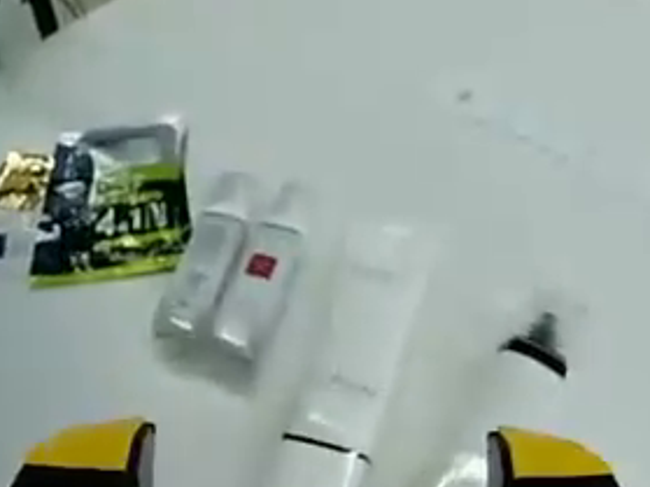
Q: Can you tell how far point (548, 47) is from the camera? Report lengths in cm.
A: Around 49.7 cm
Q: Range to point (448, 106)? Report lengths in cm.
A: Around 41.2 cm
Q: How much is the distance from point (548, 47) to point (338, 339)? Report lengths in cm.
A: Around 44.5 cm
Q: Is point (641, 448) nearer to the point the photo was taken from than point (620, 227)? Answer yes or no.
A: Yes
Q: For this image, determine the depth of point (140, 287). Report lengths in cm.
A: Around 29.0 cm
